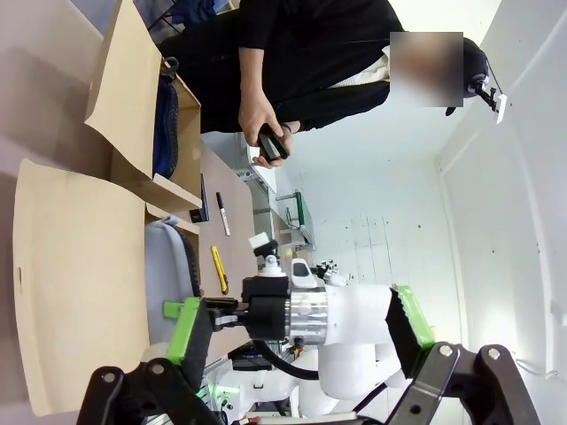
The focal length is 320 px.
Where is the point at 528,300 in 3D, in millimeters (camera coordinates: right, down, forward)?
(1717, 585, 1730)

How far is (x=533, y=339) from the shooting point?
1.61 metres

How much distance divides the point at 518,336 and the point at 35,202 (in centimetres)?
267.7

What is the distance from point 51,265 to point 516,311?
8.600 feet

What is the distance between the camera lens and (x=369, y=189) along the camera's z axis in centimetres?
344.7

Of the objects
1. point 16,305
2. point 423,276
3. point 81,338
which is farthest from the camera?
point 423,276

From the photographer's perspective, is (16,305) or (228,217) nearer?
(16,305)

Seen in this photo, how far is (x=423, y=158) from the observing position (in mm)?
3391

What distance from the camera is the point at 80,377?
0.24 metres

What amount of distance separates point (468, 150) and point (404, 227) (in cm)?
106.1

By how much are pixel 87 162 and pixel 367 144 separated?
9.998ft

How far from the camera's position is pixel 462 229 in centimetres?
289.3

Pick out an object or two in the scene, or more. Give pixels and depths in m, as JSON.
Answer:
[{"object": "navy pencil case", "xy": [166, 124], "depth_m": 0.538}]

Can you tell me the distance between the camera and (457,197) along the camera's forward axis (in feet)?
9.77

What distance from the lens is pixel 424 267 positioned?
3074 mm

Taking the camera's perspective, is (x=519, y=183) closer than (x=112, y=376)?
No

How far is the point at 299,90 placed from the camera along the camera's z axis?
79.1cm

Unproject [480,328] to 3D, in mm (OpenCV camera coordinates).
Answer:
(1808, 1017, 2436)
